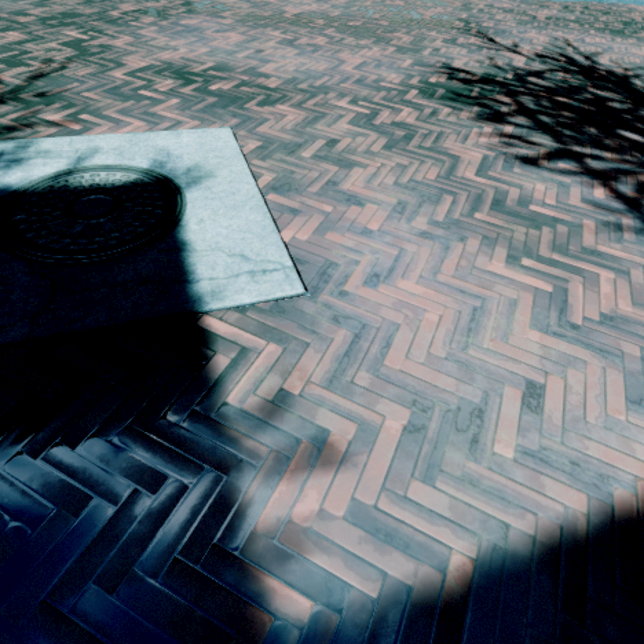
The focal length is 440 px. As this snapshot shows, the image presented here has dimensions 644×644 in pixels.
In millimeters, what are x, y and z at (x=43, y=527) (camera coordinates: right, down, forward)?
(-889, 645, 1451)

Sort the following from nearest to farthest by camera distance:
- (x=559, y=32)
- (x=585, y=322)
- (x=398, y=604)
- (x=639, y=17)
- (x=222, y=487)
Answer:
(x=398, y=604) → (x=222, y=487) → (x=585, y=322) → (x=559, y=32) → (x=639, y=17)

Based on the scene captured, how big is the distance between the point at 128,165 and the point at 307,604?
281cm

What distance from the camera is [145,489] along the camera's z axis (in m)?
1.56

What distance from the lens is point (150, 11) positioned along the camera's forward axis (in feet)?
19.3

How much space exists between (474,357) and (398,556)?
96cm

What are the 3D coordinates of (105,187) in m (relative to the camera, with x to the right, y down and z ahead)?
(-1.41, -0.88, 2.75)

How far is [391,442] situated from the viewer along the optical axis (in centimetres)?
177

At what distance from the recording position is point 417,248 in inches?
104

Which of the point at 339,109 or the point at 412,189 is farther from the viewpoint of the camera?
the point at 339,109

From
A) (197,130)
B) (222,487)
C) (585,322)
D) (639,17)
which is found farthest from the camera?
(639,17)

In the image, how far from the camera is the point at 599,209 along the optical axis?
315cm

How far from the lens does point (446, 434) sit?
5.97 ft

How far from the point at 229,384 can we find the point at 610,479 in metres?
1.53

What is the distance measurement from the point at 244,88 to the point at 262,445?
12.3 feet

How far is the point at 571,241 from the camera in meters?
2.84

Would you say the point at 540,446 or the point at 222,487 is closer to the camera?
the point at 222,487

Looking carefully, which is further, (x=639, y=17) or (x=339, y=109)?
(x=639, y=17)

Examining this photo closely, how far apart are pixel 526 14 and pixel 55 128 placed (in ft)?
29.3

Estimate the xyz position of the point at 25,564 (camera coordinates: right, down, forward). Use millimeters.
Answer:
(-895, 722, 1382)

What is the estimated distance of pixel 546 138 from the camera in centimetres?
397

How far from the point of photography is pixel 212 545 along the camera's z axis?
57.7 inches

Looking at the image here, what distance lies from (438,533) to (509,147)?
3.37 meters
